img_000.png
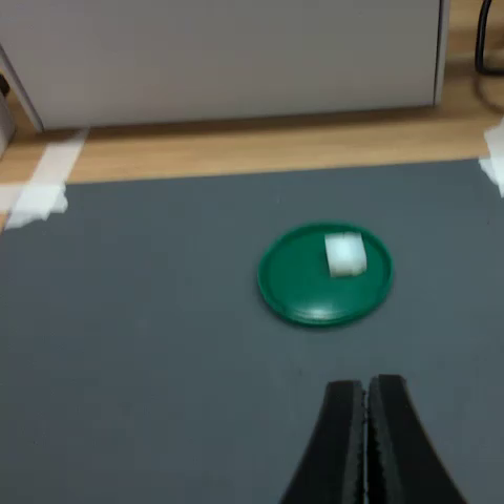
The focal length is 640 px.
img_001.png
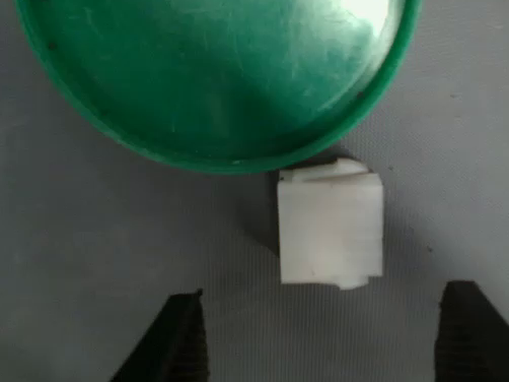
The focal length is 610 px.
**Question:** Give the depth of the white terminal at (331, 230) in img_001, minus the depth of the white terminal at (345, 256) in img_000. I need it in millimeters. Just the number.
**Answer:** -278

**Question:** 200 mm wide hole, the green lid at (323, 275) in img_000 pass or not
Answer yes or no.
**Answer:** Yes

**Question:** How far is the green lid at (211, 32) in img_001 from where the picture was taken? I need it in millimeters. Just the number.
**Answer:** 141

